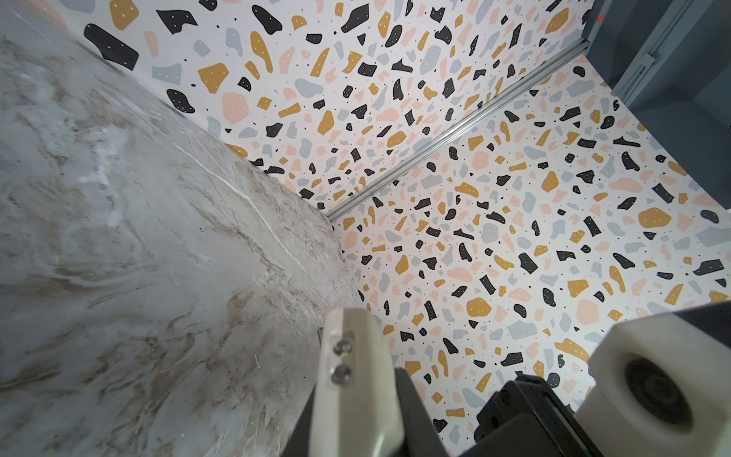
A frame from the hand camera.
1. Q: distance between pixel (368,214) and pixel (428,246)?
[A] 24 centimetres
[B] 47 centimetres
[A] 24 centimetres
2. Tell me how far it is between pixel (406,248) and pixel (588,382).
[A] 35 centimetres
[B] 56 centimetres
[B] 56 centimetres
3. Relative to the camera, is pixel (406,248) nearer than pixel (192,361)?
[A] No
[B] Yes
[A] No
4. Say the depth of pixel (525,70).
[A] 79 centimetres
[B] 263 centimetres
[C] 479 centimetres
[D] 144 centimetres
[A] 79 centimetres
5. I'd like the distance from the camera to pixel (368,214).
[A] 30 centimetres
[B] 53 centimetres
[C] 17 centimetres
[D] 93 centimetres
[D] 93 centimetres
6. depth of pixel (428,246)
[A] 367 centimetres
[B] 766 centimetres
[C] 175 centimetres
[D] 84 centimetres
[D] 84 centimetres
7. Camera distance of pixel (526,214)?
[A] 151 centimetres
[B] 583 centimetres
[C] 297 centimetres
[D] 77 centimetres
[D] 77 centimetres
